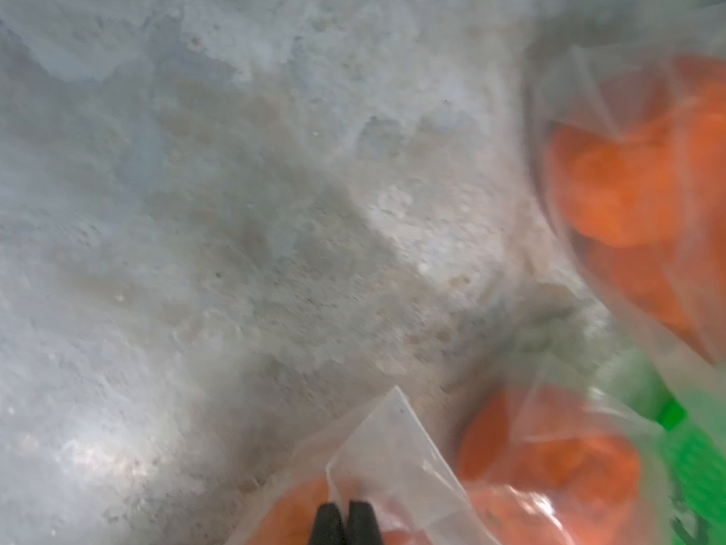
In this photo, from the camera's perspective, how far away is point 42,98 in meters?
0.10

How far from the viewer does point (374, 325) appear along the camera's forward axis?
16.3cm

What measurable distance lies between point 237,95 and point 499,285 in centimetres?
14.0

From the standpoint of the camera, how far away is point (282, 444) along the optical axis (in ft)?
0.50

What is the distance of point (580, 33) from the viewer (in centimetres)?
18.5

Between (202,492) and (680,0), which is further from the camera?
(680,0)

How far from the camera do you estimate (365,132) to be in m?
0.14

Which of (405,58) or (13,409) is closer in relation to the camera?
(13,409)

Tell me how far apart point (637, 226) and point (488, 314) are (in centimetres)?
6.8

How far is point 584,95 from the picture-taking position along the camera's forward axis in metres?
0.15

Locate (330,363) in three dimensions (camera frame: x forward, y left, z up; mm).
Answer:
(156, 14, -36)

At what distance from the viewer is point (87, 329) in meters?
0.11

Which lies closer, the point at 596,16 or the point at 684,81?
the point at 684,81

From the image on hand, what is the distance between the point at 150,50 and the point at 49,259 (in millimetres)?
64

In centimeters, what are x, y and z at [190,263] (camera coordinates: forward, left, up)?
(12.5, 5.8, 0.2)

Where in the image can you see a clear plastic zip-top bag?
(398, 465)

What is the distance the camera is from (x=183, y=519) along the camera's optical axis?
0.14m

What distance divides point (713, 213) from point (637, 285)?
3.8 centimetres
